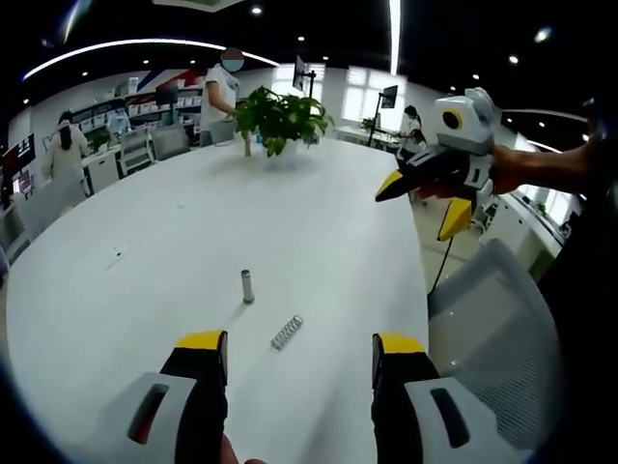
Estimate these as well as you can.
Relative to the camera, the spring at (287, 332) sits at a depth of 0.240 meters.
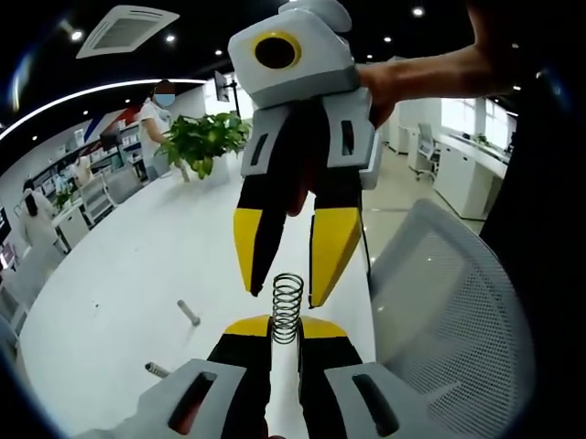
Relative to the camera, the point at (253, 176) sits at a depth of 0.113 meters.
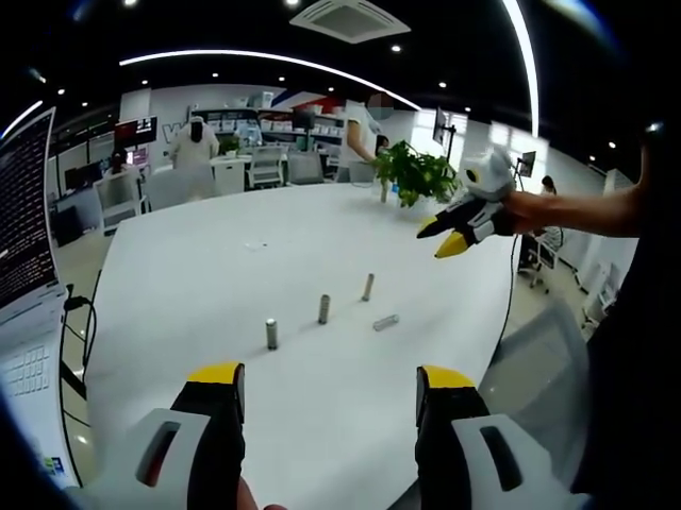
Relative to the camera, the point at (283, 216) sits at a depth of 0.796 meters.
